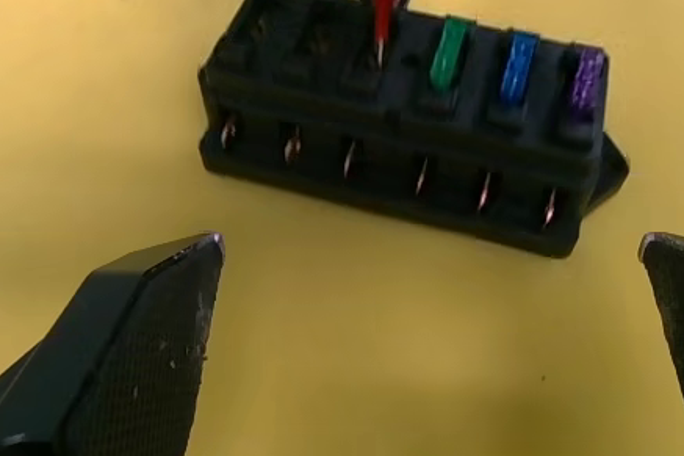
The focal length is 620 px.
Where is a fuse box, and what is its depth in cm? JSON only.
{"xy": [471, 132], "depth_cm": 13.6}
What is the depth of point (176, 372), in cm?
8.0
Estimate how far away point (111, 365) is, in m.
0.063
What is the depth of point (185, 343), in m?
0.084
